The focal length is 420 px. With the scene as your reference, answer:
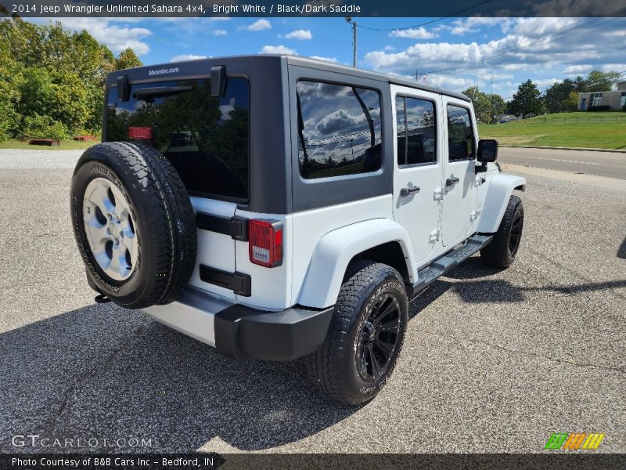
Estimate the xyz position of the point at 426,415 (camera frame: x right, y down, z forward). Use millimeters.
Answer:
(697, 1112, 2562)

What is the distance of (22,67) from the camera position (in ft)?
91.0

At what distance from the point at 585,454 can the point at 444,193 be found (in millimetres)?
2054

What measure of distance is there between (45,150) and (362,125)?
2217 centimetres

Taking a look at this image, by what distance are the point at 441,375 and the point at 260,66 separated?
7.76 feet

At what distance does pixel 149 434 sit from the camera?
7.79ft

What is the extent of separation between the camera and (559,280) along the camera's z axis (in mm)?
4797

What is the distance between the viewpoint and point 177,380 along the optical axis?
2865mm

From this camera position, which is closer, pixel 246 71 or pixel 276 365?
pixel 246 71

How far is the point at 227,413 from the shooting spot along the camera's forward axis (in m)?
2.56

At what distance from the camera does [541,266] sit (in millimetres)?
5230

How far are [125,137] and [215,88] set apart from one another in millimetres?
1105

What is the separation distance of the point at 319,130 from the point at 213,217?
756 millimetres

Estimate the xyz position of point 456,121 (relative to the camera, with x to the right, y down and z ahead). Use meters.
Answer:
(1.33, -1.05, 3.85)

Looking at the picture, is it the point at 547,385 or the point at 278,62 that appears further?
the point at 547,385

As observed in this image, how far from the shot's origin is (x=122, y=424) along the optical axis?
2.44 metres

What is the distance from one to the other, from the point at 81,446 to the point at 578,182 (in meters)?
13.9

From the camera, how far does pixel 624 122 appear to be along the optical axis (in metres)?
54.4

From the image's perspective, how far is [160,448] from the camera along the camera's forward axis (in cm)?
228

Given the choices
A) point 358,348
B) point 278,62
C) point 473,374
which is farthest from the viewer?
point 473,374

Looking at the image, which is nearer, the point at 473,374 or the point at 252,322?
the point at 252,322

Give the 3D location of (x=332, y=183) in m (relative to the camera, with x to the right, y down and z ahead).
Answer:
(0.11, -0.29, 2.34)

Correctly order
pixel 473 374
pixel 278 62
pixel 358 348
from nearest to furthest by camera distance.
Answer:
pixel 278 62, pixel 358 348, pixel 473 374
